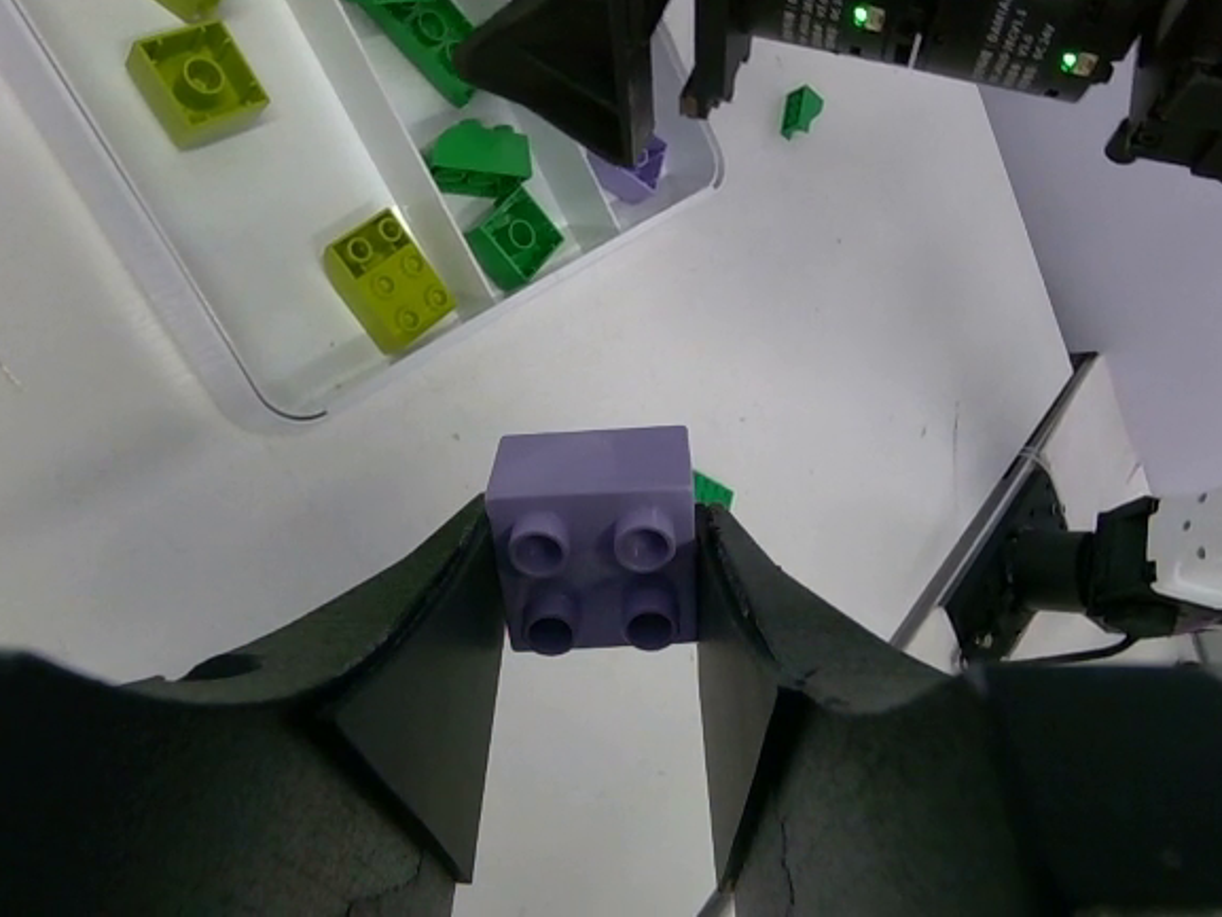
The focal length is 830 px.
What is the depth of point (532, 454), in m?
0.14
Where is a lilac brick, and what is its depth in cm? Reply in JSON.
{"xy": [587, 509], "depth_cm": 12.5}
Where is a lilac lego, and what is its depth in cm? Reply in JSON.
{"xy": [630, 185], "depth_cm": 41.4}
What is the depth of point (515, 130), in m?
0.39
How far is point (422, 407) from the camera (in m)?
0.36
